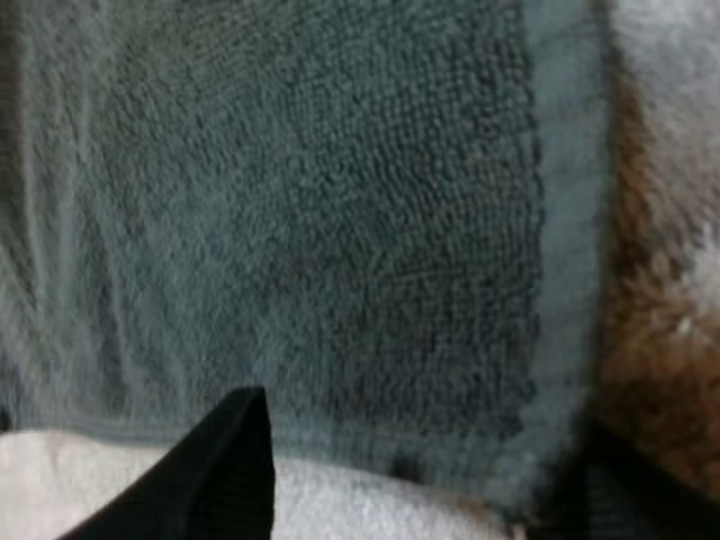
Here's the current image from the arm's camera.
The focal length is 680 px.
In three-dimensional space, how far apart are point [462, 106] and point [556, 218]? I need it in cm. 2.3 cm.
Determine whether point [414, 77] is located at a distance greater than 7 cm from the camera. Yes.
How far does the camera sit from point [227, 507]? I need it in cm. 8.6 cm.
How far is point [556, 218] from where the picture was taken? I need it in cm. 10.1 cm.
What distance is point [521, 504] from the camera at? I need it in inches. 4.0 in.
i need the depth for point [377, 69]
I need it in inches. 4.6 in.
